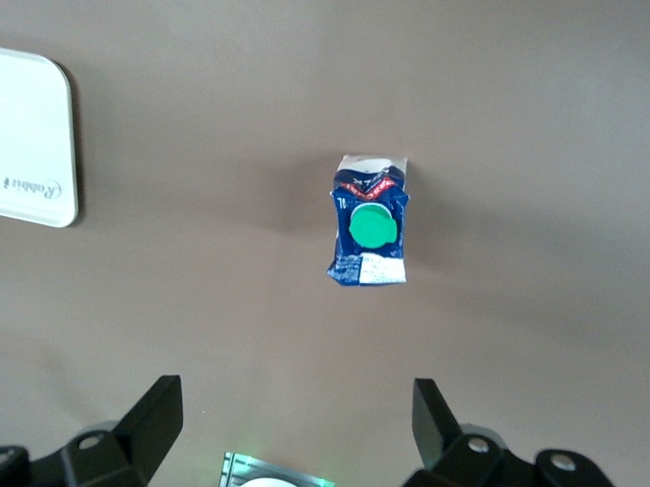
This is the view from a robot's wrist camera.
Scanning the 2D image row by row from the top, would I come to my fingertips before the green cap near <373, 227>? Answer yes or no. no
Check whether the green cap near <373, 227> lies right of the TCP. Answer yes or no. yes
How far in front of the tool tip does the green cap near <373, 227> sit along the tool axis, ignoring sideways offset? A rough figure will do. roughly 5 inches
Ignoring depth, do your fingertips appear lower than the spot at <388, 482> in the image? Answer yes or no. no
